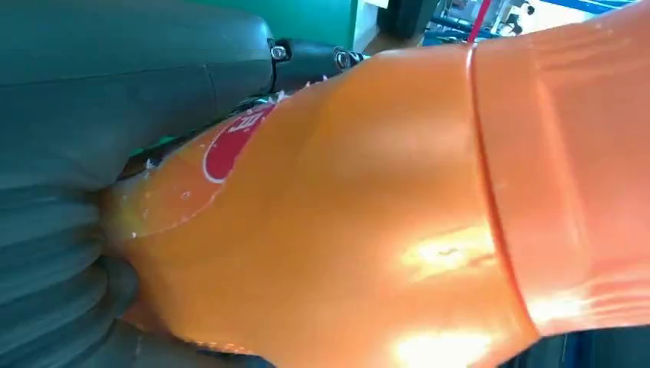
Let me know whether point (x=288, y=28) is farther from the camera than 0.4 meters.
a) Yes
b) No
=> a
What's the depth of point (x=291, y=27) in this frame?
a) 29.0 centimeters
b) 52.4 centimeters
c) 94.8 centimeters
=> b
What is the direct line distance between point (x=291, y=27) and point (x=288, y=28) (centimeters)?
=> 0.7 centimeters
